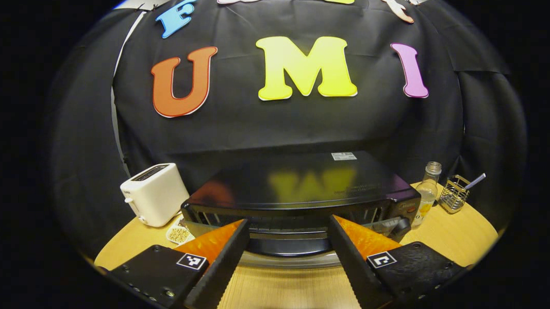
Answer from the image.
the point at column 251, row 83 depth beyond the point at column 265, row 277: 26.6cm
the point at column 265, row 277 / the point at column 336, row 72 distance: 65.0cm
camera-nearest of the point at column 198, row 259 and the point at column 330, row 88: the point at column 198, row 259
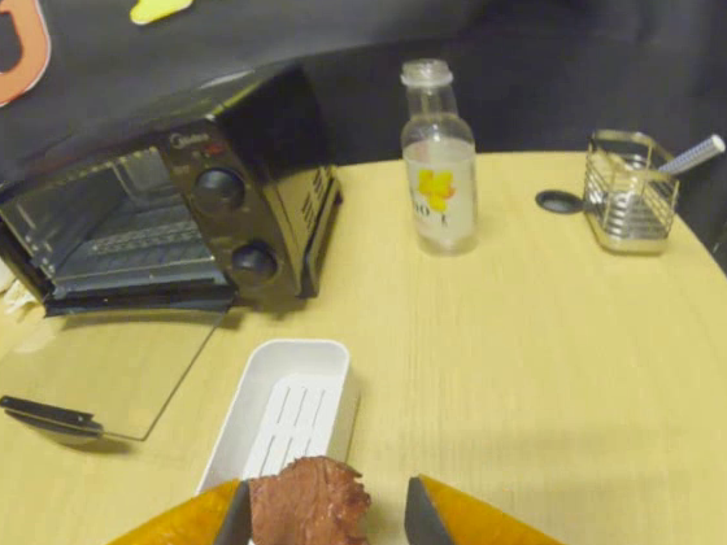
the point at column 612, row 231 depth beyond the point at column 544, row 382: 8.3cm
the point at column 169, row 161 / the point at column 166, row 382 distance: 21.1cm
camera-nearest of the point at column 365, row 235 and the point at column 169, row 161: the point at column 169, row 161
